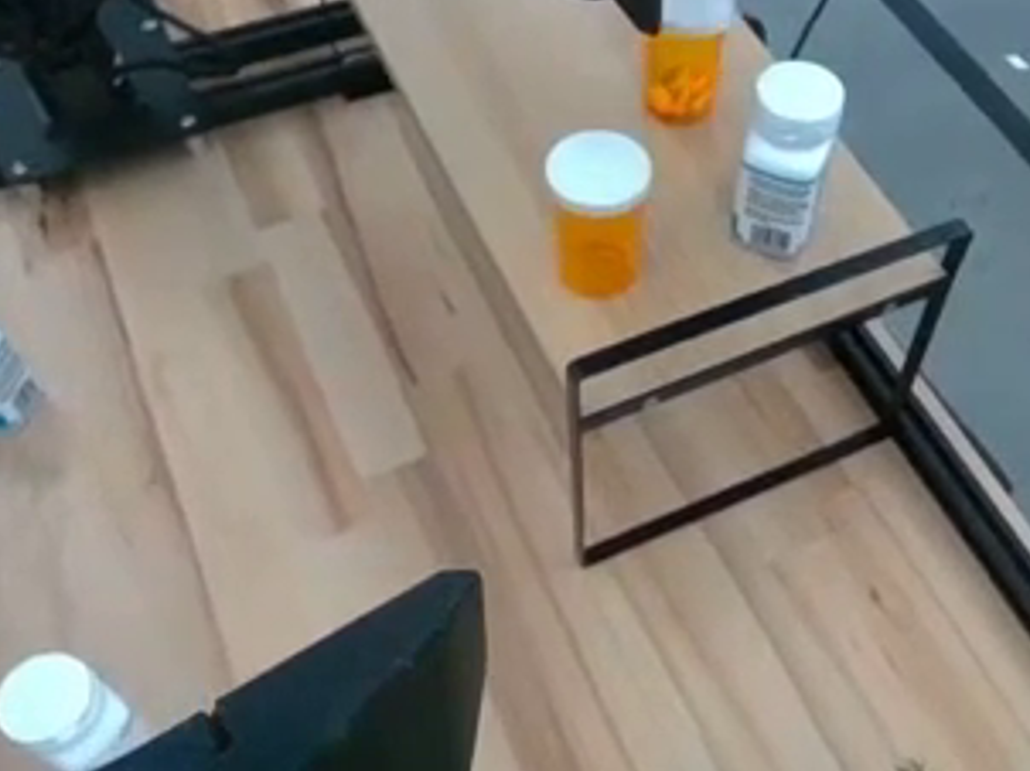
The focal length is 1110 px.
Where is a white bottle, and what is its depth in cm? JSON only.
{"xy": [792, 144], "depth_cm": 48.4}
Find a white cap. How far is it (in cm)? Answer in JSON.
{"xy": [595, 162], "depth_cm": 47.6}
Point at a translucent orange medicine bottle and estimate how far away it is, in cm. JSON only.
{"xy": [683, 46], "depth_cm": 54.1}
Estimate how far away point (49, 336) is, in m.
0.663
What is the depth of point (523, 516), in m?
0.622
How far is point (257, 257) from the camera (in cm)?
70.5
